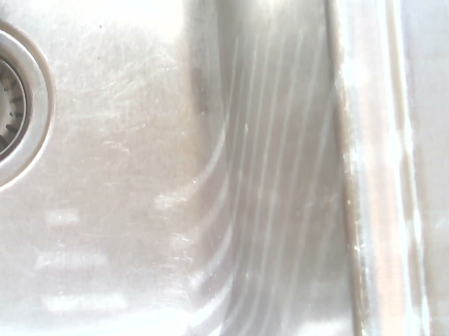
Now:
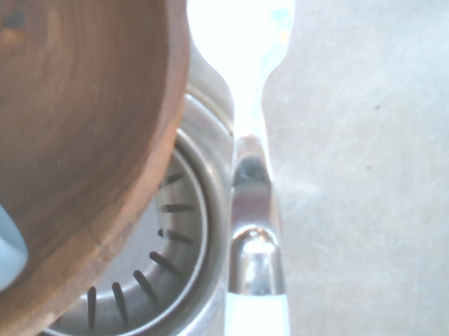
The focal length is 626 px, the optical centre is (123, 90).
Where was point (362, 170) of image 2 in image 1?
[95, 59]
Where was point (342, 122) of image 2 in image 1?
[83, 36]
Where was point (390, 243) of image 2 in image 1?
[114, 95]
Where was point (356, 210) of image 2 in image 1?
[94, 80]
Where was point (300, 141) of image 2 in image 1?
[62, 48]
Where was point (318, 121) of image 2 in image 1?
[70, 37]
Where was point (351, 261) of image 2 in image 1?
[94, 106]
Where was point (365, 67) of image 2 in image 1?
[92, 7]
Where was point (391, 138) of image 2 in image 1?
[109, 41]
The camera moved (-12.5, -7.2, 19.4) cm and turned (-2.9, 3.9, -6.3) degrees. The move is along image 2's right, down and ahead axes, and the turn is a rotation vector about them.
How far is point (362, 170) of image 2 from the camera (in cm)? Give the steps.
Same point in image 1: (95, 59)
Lens distortion: small
With the camera's turn undone = (95, 59) rotated by (2.9, -3.9, 6.3) degrees = (57, 22)
Disparity in x = 57 - 362 = -305 px
Pixels from centre = 57 - 123 = -66 px
Depth = (focal length * move right - pixels from centre * move ahead) / disparity = (626 * (-12.5) - (-66) * 19.4) / (-305) = (-7825 - (-1280.4)) / (-305) = -6544.6 / (-305) = 21.5 cm
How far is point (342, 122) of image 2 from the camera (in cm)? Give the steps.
Same point in image 1: (83, 36)
Lens distortion: small
With the camera's turn undone = (83, 36) rotated by (2.9, -3.9, 6.3) degrees = (48, -3)
Disparity in x = 48 - 342 = -294 px
Pixels from centre = 48 - 123 = -75 px
Depth = (focal length * move right - pixels from centre * move ahead) / disparity = (626 * (-12.5) - (-75) * 19.4) / (-294) = (-7825 - (-1455)) / (-294) = -6370 / (-294) = 21.7 cm
